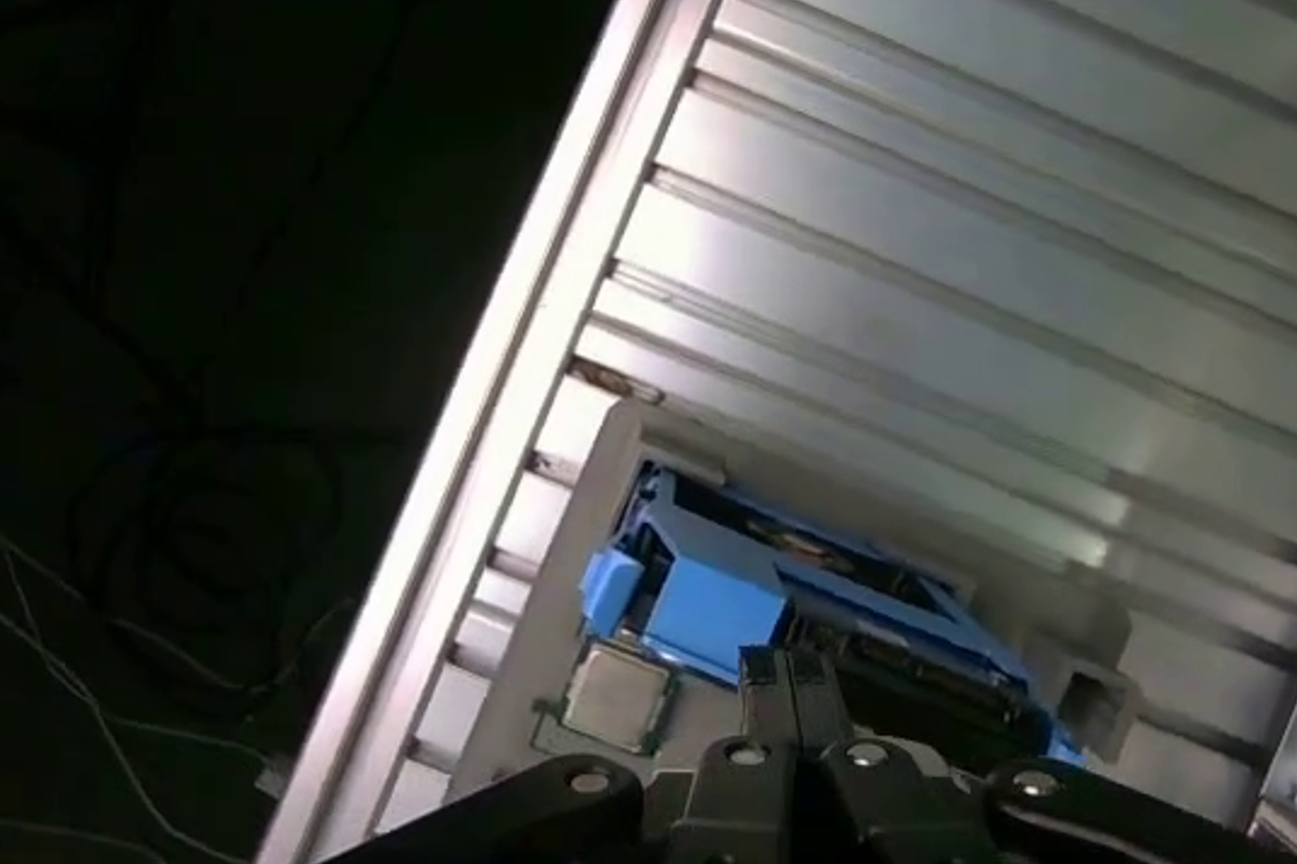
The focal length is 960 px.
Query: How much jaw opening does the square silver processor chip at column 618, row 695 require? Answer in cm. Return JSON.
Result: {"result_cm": 3.5}
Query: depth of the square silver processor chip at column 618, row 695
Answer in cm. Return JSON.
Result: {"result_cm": 34.3}
